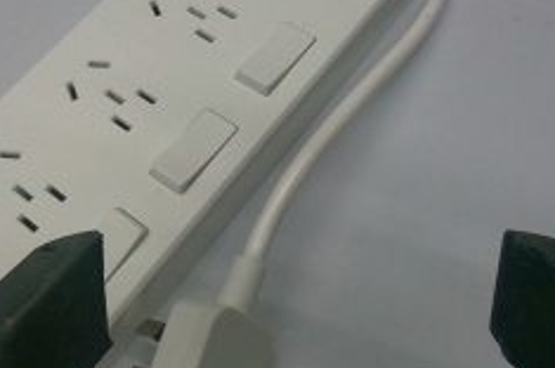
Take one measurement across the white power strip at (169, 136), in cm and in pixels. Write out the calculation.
Physical span ≈ 8.8 cm
Edges: (71, 34), (238, 207)
Span in pixels = sqrt((238 - 71)^2 + (207 - 34)^2) = 240 px
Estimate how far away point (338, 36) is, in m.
0.177
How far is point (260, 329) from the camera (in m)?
0.152
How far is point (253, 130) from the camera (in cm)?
16.6
